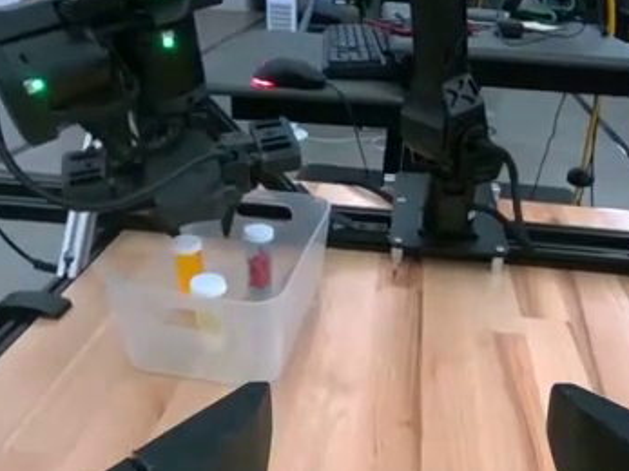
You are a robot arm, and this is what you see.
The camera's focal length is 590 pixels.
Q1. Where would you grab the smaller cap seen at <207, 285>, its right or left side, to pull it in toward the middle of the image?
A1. Right.

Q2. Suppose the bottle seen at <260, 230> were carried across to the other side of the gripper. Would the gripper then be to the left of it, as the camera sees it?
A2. Yes.

